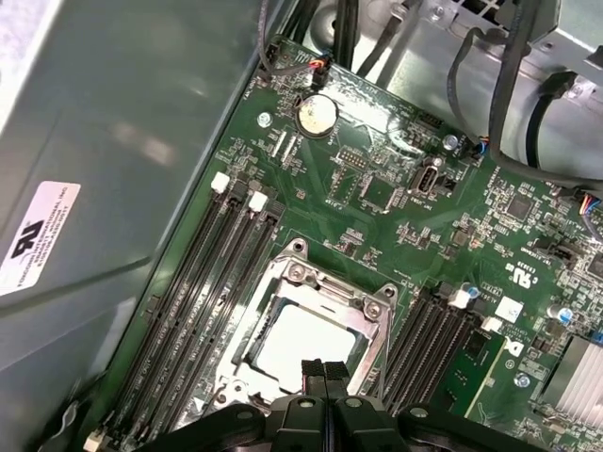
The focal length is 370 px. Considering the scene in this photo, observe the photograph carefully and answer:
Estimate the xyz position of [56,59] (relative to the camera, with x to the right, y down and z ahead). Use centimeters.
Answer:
(-4.5, -3.2, 6.8)

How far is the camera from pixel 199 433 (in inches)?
3.54

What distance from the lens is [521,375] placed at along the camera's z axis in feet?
0.689

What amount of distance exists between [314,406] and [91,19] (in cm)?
10.9

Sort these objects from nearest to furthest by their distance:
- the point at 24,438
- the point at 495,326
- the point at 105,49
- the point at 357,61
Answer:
the point at 105,49, the point at 24,438, the point at 495,326, the point at 357,61

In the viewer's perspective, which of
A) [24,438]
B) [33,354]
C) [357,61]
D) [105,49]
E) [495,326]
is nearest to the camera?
[105,49]

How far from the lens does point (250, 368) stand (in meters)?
0.197

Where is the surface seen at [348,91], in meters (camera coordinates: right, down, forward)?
(0.025, -0.074, 0.198)

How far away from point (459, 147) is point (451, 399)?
133mm

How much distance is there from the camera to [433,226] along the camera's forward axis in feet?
0.670

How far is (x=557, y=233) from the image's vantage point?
207 millimetres

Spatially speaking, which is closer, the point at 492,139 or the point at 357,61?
the point at 492,139

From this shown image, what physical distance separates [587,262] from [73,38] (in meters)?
0.254

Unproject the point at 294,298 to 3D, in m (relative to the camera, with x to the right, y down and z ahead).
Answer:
(-0.004, 0.035, 0.196)

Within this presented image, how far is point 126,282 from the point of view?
0.171 m

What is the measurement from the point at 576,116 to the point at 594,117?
1.2 centimetres

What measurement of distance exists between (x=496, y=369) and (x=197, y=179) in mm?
198

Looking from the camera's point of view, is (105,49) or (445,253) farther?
(445,253)

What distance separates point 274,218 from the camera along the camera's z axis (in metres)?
0.188

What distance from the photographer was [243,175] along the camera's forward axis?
0.651 ft

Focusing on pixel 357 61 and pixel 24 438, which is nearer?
pixel 24 438

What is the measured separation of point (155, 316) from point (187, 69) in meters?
0.131

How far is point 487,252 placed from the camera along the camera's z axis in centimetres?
20.6
